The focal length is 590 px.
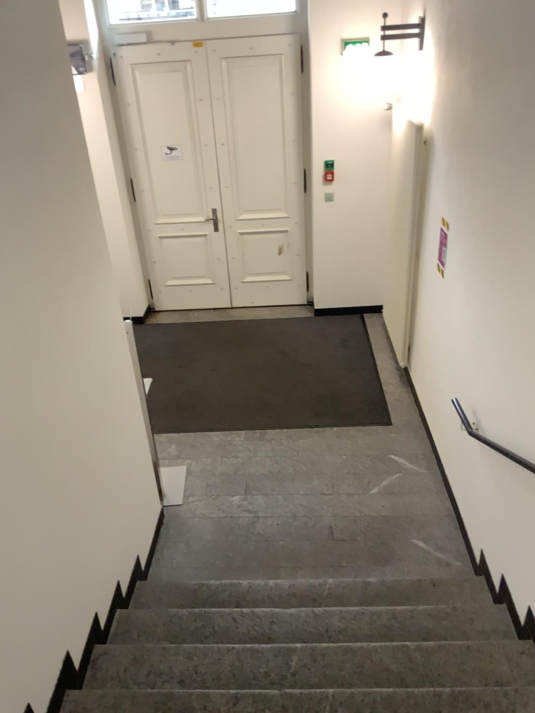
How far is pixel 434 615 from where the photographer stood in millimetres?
2855

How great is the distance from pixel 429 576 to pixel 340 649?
3.00ft

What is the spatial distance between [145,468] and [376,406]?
2.15 meters

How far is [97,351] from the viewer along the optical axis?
273 cm

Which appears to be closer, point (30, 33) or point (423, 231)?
point (30, 33)

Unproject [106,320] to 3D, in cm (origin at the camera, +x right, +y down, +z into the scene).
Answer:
(-78, -14, 287)

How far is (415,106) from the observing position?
448cm

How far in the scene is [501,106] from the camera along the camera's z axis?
2.74 m

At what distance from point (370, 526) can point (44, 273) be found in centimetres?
260

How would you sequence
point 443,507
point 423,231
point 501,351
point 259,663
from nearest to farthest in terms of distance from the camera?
1. point 259,663
2. point 501,351
3. point 443,507
4. point 423,231

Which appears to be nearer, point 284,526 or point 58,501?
point 58,501

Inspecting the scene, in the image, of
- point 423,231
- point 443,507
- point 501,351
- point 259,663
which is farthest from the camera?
point 423,231

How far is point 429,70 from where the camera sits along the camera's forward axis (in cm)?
419

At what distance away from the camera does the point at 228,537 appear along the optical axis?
148 inches

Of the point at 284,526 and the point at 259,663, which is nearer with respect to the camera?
the point at 259,663

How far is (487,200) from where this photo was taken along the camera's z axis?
9.82ft

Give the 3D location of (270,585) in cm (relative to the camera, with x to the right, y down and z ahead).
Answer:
(2, 128, 321)

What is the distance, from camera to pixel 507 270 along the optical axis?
2.74m

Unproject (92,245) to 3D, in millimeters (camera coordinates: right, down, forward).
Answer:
(-789, -469, 2680)

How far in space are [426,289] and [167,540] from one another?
265 cm

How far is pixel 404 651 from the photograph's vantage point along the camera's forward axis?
8.35 ft

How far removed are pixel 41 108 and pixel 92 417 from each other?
50.1 inches

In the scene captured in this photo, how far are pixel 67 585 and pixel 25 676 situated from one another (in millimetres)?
371
